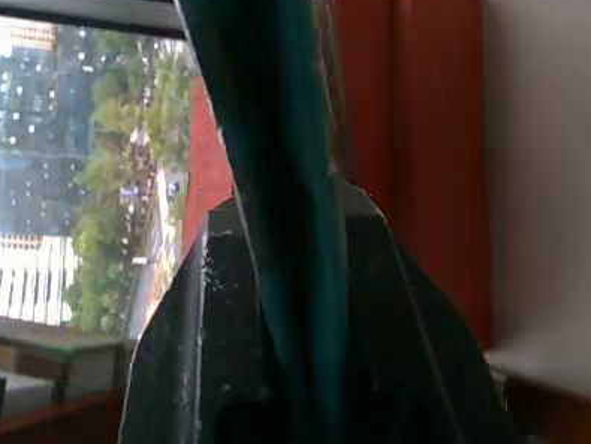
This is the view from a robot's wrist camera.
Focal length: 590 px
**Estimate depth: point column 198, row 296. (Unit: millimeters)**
about 66 millimeters

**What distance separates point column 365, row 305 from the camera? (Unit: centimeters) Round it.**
about 7 centimeters

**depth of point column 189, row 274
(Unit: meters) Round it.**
about 0.07 meters

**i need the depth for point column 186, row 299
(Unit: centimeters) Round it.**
about 7 centimeters

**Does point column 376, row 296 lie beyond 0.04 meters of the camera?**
yes

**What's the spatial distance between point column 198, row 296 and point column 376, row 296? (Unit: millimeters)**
about 20 millimeters

